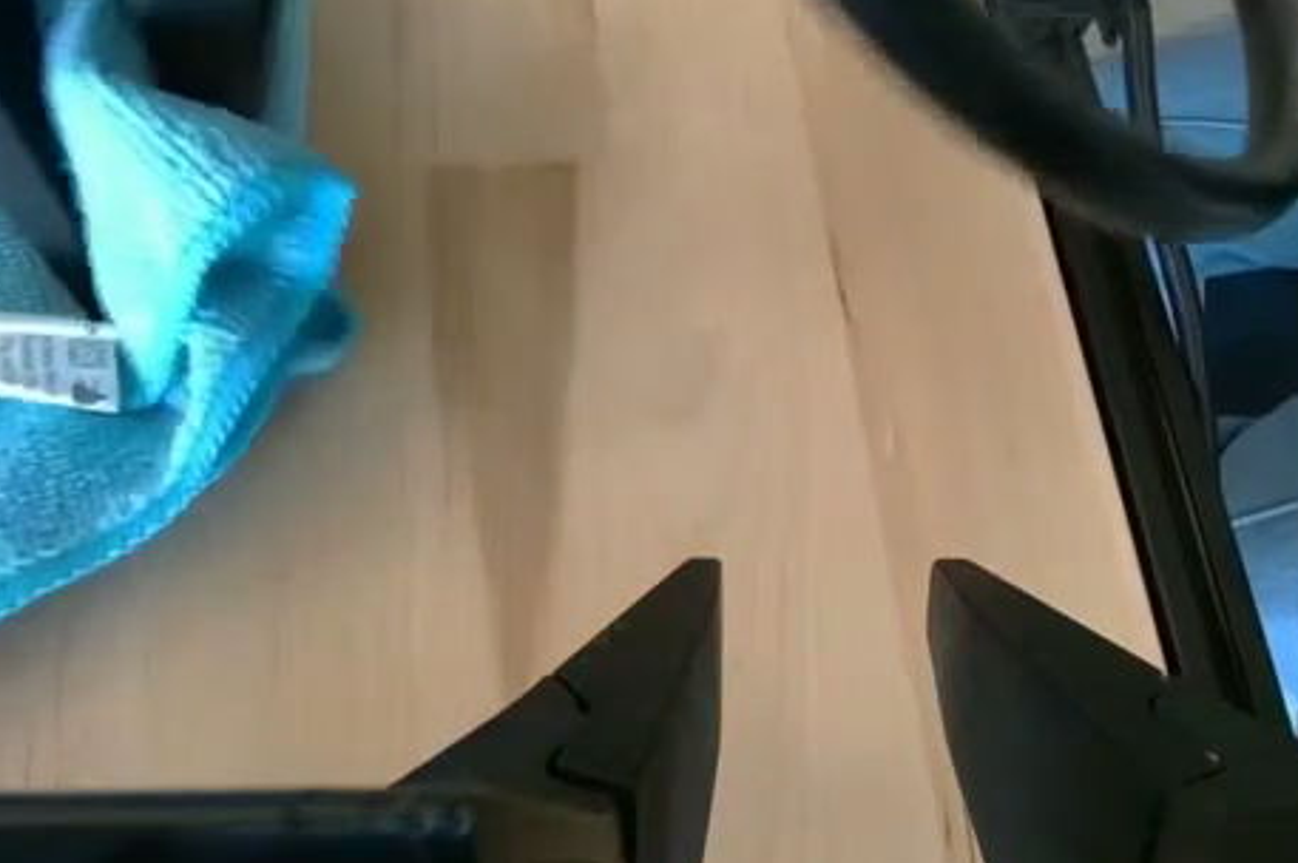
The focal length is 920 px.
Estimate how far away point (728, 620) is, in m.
0.168
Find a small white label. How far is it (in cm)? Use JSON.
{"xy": [32, 356], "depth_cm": 14.8}
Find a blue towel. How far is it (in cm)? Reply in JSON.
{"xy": [1, 492], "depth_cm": 15.0}
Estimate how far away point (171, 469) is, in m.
0.151
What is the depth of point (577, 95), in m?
0.199
